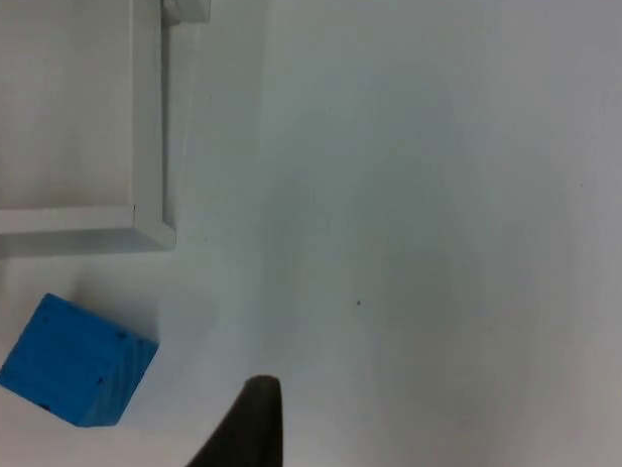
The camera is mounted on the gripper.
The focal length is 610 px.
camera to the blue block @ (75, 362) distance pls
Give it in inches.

11.7

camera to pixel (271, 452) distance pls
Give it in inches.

3.7

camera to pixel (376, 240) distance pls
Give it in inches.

14.1

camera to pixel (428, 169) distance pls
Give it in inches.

14.6

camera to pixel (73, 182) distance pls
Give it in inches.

15.0

